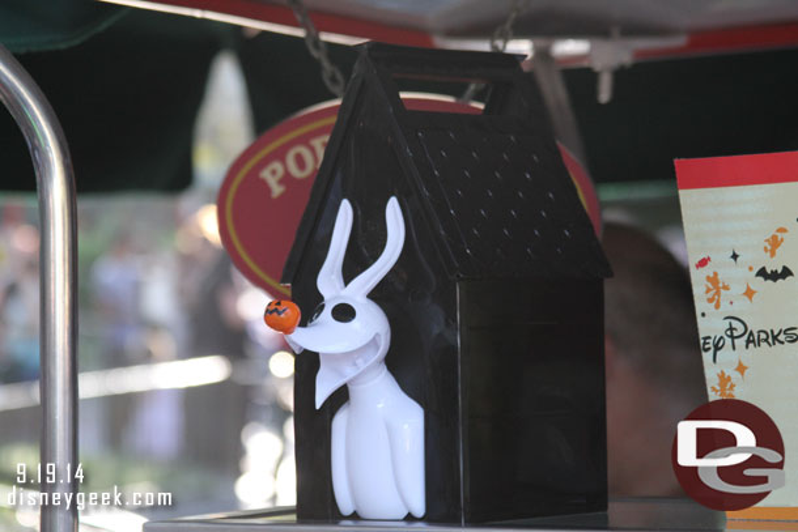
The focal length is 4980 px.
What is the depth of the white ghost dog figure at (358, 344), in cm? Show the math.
Endpoints: (341, 201), (374, 520)
Physical span ≈ 18.4 cm
Span in pixels = √((374 - 341)² + (520 - 201)²) = 321 px
Distance from the camera = focal length · physical span / span in pixels = 4980 · 18.4 / 321 = 285.5 cm
